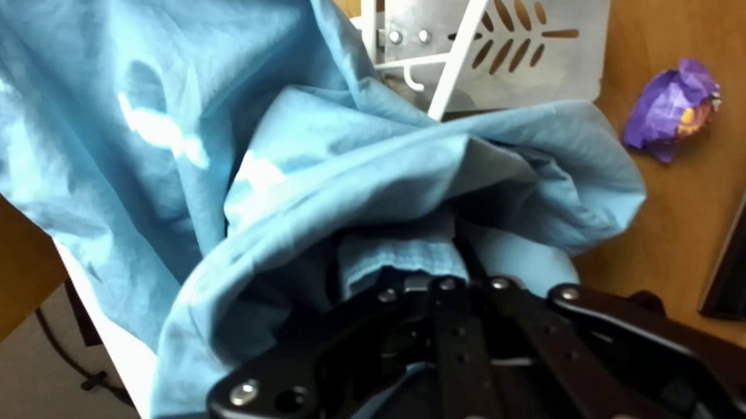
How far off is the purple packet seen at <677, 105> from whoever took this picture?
Looks like 27.0 centimeters.
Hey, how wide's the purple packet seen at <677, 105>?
It measures about 4.2 centimeters.
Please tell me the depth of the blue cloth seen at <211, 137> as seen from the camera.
18.7 centimeters.
